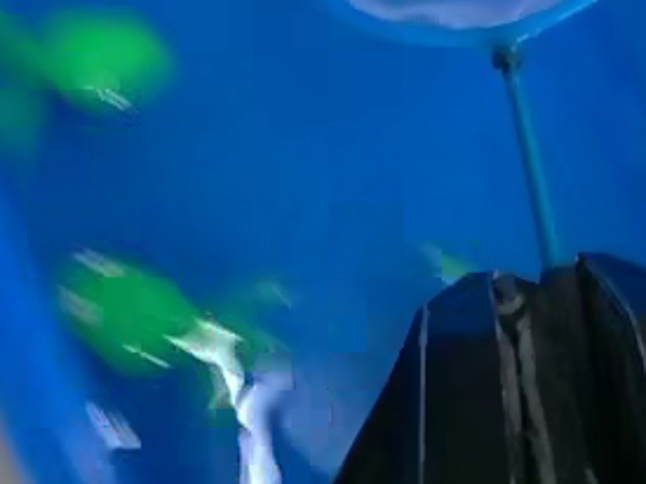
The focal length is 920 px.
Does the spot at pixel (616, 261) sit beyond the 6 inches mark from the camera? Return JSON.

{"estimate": false}

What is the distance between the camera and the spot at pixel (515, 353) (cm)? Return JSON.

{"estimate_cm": 7.4}

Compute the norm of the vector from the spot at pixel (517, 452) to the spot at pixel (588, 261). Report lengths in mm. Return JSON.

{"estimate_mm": 25}

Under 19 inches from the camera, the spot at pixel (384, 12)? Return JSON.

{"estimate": true}

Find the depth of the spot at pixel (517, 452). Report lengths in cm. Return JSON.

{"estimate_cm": 6.4}

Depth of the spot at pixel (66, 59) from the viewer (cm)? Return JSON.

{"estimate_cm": 18.7}

